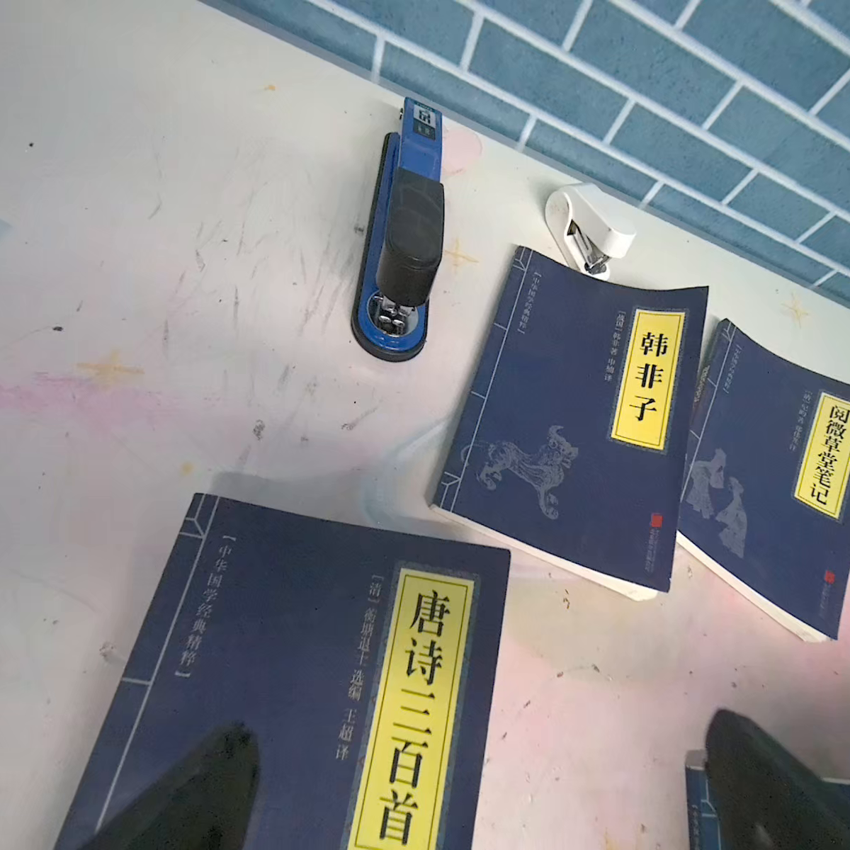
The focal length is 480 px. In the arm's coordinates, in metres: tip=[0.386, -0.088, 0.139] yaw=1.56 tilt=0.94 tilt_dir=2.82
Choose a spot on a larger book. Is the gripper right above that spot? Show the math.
Larger book: pixel (319, 635)
Going straight down, the gripper lands at: (383, 701)
Offset right in the picture ≈ -0.024 m
Offset up in the picture ≈ 0.021 m
Picture right, in the arm's axes = (cos(yaw), sin(yaw)) = (cos(1.56), sin(1.56)) = (0.011, 1.000)
Picture up, in the arm's axes = (-sin(yaw), cos(yaw)) = (-1.000, 0.011)
Move = offset right · picture right + offset up · picture up = -0.024 · (0.011, 1.000) + 0.021 · (-1.000, 0.011) = (-0.021, -0.024) m
Target = tip + move = (0.386, -0.088) + (-0.021, -0.024) = (0.365, -0.112) m
Length of the move = √((-0.021)² + (-0.024)²) = 0.032 m
Lined up (within 0.02 m)? 0.032 ≥ 0.02, so no
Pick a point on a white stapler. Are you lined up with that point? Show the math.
White stapler: pixel (592, 240)
Going straight down, the gripper lands at: (383, 701)
Offset right in the picture ≈ 0.118 m
Offset up in the picture ≈ 0.254 m
Picture right, in the arm's axes = (cos(yaw), sin(yaw)) = (cos(1.56), sin(1.56)) = (0.011, 1.000)
Picture up, in the arm's axes = (-sin(yaw), cos(yaw)) = (-1.000, 0.011)
Move = offset right · picture right + offset up · picture up = 0.118 · (0.011, 1.000) + 0.254 · (-1.000, 0.011) = (-0.253, 0.121) m
Target = tip + move = (0.386, -0.088) + (-0.253, 0.121) = (0.133, 0.033) m
Length of the move = √((-0.253)² + 0.121²) = 0.280 m
Lined up (within 0.02 m)? 0.280 ≥ 0.02, so no
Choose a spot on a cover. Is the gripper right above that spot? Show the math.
Cover: pixel (564, 465)
Going straight down, the gripper lands at: (383, 701)
Offset right in the picture ≈ 0.096 m
Offset up in the picture ≈ 0.108 m
Picture right, in the arm's axes = (cos(yaw), sin(yaw)) = (cos(1.56), sin(1.56)) = (0.011, 1.000)
Picture up, in the arm's axes = (-sin(yaw), cos(yaw)) = (-1.000, 0.011)
Move = offset right · picture right + offset up · picture up = 0.096 · (0.011, 1.000) + 0.108 · (-1.000, 0.011) = (-0.107, 0.097) m
Target = tip + move = (0.386, -0.088) + (-0.107, 0.097) = (0.279, 0.009) m
Length of the move = √((-0.107)² + 0.097²) = 0.144 m
Lined up (within 0.02 m)? 0.144 ≥ 0.02, so no
